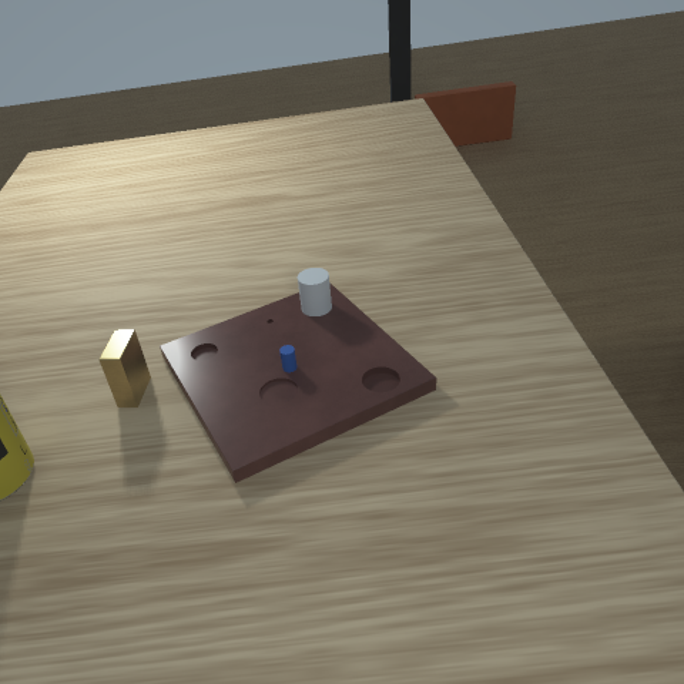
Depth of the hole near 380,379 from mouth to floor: 0.008 m
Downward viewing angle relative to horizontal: 38°
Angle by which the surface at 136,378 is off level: 90°
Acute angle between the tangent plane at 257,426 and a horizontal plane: 0°
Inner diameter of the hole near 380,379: 0.036 m
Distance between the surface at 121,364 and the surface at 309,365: 0.181 m
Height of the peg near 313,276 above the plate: 0.041 m
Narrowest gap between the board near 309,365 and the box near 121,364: 0.022 m
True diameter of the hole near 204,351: 0.029 m
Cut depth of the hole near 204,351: 0.006 m
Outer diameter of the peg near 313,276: 0.034 m
